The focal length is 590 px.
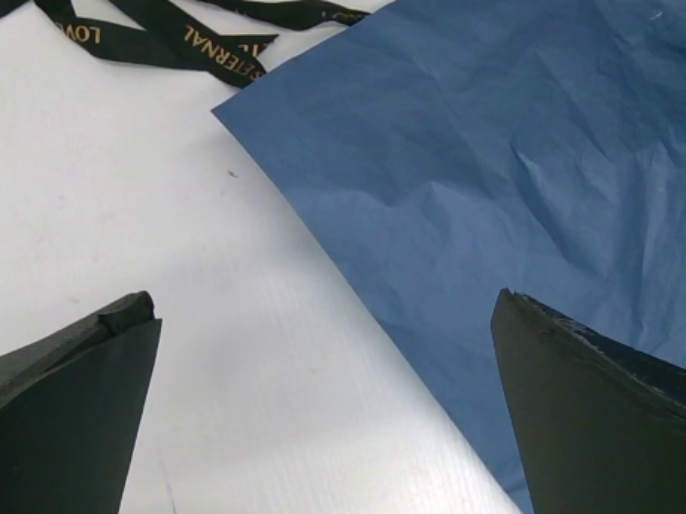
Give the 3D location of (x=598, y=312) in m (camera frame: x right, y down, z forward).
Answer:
(0.154, 0.033, 0.354)

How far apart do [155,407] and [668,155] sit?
1.169 feet

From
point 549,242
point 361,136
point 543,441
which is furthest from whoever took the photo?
point 549,242

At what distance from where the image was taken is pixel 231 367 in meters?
0.372

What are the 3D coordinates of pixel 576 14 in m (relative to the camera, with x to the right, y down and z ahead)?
(0.148, -0.154, 0.367)

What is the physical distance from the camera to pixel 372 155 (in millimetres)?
312

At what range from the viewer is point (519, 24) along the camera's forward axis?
36.2 centimetres

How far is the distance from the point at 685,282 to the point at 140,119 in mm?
360

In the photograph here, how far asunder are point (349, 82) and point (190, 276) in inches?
6.27

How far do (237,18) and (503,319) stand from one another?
31.5 centimetres

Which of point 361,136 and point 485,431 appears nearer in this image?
point 361,136

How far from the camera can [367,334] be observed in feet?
1.212

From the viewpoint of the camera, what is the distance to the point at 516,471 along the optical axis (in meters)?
0.351

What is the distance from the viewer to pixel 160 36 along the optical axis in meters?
0.381

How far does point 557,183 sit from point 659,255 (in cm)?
8.1

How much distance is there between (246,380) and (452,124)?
0.201 meters

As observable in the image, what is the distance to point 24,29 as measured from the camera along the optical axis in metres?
0.387

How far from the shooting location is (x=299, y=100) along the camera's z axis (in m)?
0.306

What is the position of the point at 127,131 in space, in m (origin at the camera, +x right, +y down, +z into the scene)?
(-0.143, -0.083, 0.382)

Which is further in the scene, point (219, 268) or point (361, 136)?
point (219, 268)

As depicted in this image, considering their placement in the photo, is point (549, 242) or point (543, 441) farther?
point (549, 242)

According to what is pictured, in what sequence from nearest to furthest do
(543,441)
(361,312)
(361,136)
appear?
(543,441) → (361,136) → (361,312)

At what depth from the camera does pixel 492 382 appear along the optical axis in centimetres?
34.4
